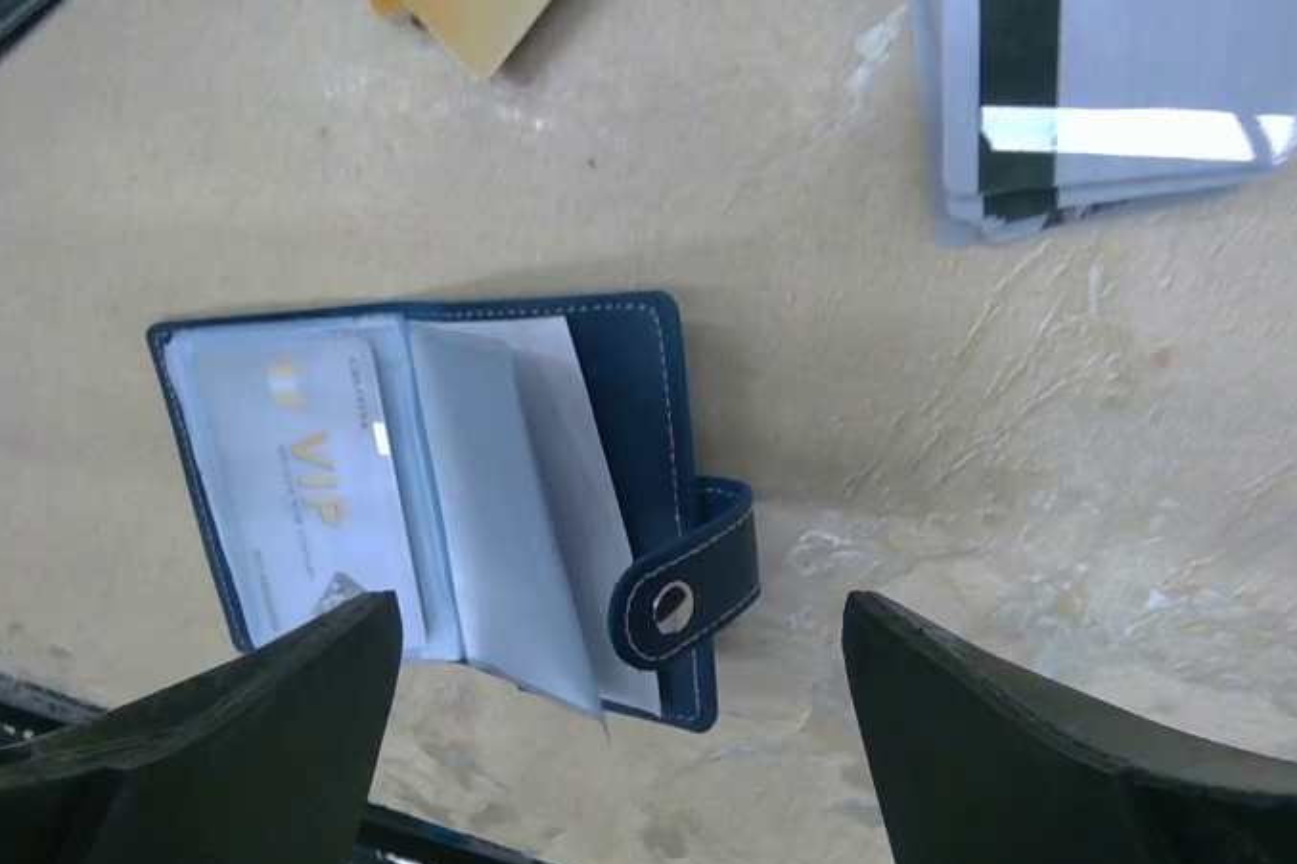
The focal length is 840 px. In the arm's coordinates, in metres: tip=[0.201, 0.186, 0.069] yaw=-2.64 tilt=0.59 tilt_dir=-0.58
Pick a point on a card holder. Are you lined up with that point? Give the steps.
Card holder: pixel (688, 579)
Going straight down, the gripper lands at: (617, 618)
Offset right in the image ~ 0.011 m
Offset up in the image ~ 0.007 m
Image right, in the arm's axes = (cos(yaw), sin(yaw)) = (cos(-2.64), sin(-2.64)) = (-0.877, -0.481)
Image up, in the arm's axes = (-sin(yaw), cos(yaw)) = (0.481, -0.877)
Move = offset right * image right + offset up * image up = 0.011 * (-0.877, -0.481) + 0.007 * (0.481, -0.877) = (-0.006, -0.011) m
Goal = tip + move = (0.201, 0.186) + (-0.006, -0.011) = (0.195, 0.175) m
Distance to move = sqrt((-0.006)**2 + (-0.011)**2) = 0.013 m
Lined up (within 0.02 m)? 0.013 < 0.02, so yes
